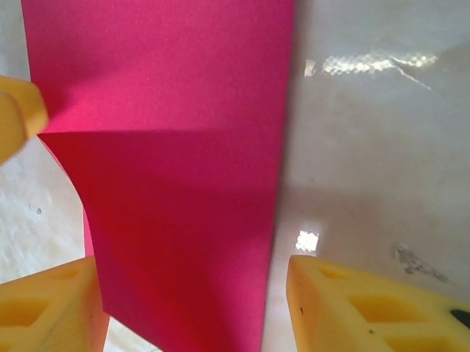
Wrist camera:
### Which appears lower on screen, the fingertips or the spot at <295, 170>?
the fingertips

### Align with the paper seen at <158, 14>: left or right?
left

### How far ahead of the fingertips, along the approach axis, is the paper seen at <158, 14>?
4.3 centimeters

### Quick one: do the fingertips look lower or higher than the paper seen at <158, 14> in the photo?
lower

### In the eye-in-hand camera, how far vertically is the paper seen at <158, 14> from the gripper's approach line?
up by 5.9 centimeters

